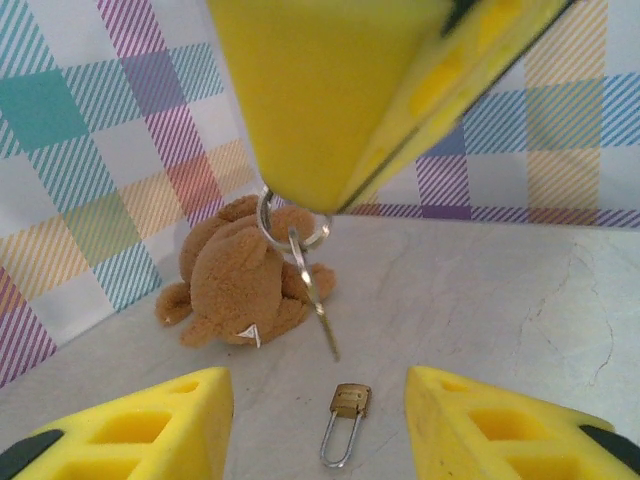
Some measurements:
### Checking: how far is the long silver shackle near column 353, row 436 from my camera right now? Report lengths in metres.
0.300 m

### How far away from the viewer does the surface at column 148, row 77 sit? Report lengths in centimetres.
62.2 cm

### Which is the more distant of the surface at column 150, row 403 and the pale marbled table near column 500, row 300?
the pale marbled table near column 500, row 300

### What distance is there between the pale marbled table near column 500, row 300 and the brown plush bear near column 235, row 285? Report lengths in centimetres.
27.2 cm

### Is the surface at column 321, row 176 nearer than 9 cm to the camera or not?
yes

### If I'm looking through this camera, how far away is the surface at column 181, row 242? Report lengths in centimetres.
68.3 cm

